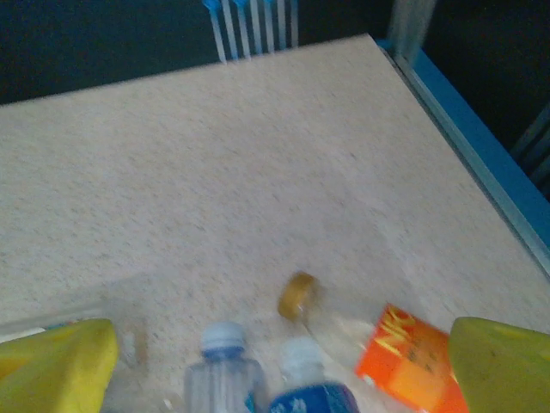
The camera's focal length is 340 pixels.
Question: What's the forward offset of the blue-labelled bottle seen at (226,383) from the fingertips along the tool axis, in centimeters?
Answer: 8.8 centimeters

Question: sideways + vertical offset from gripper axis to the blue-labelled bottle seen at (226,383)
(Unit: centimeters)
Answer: Left: 3.7 centimeters and down: 14.0 centimeters

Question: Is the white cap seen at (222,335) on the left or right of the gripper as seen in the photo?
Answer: Left

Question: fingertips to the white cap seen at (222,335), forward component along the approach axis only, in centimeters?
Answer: 11.3 centimeters

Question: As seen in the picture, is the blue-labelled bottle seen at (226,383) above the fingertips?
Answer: No

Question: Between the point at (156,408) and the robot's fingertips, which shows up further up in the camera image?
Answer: The robot's fingertips

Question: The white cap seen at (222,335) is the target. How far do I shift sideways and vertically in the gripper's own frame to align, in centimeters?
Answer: Left: 4.2 centimeters and down: 12.0 centimeters

